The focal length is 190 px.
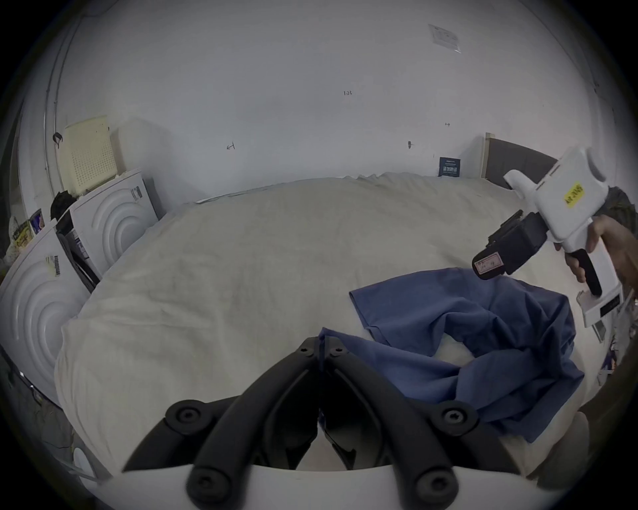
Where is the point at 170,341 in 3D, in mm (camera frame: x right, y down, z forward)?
(-244, 140, 227)

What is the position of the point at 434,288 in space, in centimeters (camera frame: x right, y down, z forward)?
(18.4, 5.3, 26.6)

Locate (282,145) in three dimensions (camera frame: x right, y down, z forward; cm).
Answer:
(-18.8, -56.8, 86.4)

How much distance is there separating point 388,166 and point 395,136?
17.9 centimetres

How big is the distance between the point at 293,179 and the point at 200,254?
0.70 meters

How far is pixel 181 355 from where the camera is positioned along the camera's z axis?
209 millimetres

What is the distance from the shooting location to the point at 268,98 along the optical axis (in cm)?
71.0

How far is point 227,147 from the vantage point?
84.3cm

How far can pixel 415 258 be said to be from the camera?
342mm

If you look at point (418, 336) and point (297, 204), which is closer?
point (418, 336)

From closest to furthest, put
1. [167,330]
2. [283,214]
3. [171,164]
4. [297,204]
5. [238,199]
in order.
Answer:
[167,330] < [283,214] < [297,204] < [238,199] < [171,164]

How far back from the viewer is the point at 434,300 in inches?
9.69

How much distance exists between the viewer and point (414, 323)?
21.8 cm

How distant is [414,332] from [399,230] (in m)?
0.28

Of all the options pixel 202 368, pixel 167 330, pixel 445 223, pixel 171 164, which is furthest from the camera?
pixel 171 164

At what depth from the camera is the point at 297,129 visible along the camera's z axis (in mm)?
819

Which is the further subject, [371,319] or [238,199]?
[238,199]

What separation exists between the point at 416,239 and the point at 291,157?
0.79 m

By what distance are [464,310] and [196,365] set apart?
387mm

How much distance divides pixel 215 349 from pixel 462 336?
34.6cm

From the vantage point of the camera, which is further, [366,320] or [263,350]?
[366,320]

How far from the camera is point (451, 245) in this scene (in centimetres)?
36.2

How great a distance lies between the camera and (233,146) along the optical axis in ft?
2.76
